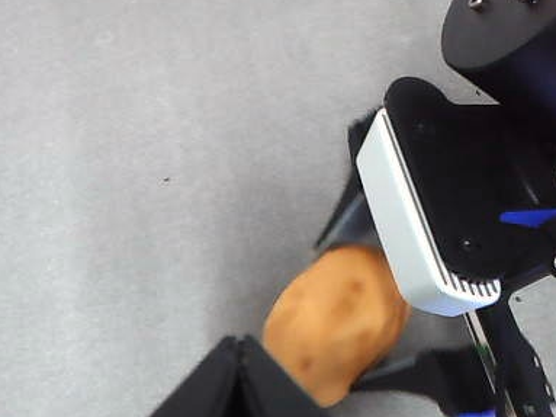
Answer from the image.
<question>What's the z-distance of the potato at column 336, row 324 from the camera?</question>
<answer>11.2 in</answer>
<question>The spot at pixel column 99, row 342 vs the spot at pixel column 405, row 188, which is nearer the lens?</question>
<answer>the spot at pixel column 405, row 188</answer>
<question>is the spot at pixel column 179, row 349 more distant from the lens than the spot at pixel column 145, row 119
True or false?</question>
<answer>false</answer>
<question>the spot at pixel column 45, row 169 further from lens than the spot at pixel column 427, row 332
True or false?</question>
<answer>true</answer>
